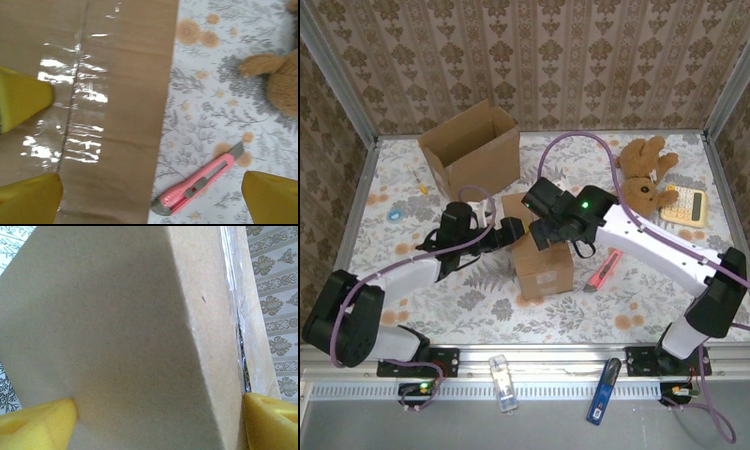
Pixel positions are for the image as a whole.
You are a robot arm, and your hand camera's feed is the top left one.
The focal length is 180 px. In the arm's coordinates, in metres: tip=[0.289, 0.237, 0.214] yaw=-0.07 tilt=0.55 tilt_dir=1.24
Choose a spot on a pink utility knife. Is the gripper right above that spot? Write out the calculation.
Pink utility knife: at (200, 185)
Going straight down, the gripper lands at: (144, 167)
Error right in the image ≈ 0.109 m
Error up in the image ≈ -0.066 m
Image right, in the arm's axes = (cos(yaw), sin(yaw)) = (cos(-0.07), sin(-0.07)) = (0.998, -0.070)
Image up, in the arm's axes = (-sin(yaw), cos(yaw)) = (0.070, 0.998)
Move = error right * image right + error up * image up = 0.109 * (0.998, -0.070) + (-0.066) * (0.070, 0.998) = (0.104, -0.073) m
New position = tip + move = (0.289, 0.237) + (0.104, -0.073) = (0.393, 0.164) m
Length of the move = sqrt(0.104^2 + (-0.073)^2) = 0.127 m
Lined up (within 0.02 m)? 0.127 >= 0.02, so no
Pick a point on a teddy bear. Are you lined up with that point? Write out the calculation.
Teddy bear: at (279, 79)
Going straight down, the gripper lands at: (144, 167)
Error right in the image ≈ 0.232 m
Error up in the image ≈ 0.100 m
Image right, in the arm's axes = (cos(yaw), sin(yaw)) = (cos(-0.07), sin(-0.07)) = (0.998, -0.070)
Image up, in the arm's axes = (-sin(yaw), cos(yaw)) = (0.070, 0.998)
Move = error right * image right + error up * image up = 0.232 * (0.998, -0.070) + 0.100 * (0.070, 0.998) = (0.239, 0.084) m
New position = tip + move = (0.289, 0.237) + (0.239, 0.084) = (0.528, 0.321) m
Length of the move = sqrt(0.239^2 + 0.084^2) = 0.253 m
Lined up (within 0.02 m)? 0.253 >= 0.02, so no
